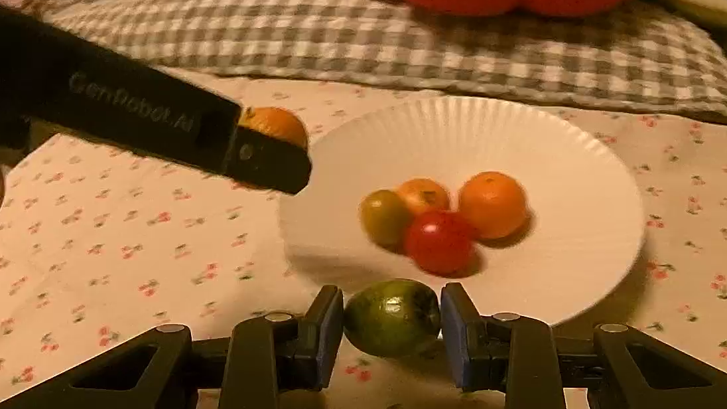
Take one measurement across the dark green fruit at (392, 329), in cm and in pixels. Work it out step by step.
Real size ≈ 2.1 cm
Endpoints: (392, 280), (392, 357)
Size in the image = 357 - 280 = 77 px
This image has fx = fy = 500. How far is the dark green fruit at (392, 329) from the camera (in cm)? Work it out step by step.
Distance = focal length · real size / size in the image = 500 · 2.1 / 77 = 13.6 cm
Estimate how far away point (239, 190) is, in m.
0.359
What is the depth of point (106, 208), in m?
0.349
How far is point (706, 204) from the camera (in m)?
0.311
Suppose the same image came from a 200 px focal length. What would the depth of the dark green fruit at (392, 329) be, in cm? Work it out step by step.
Distance = focal length · real size / size in the image = 200 · 2.1 / 77 = 5.5 cm
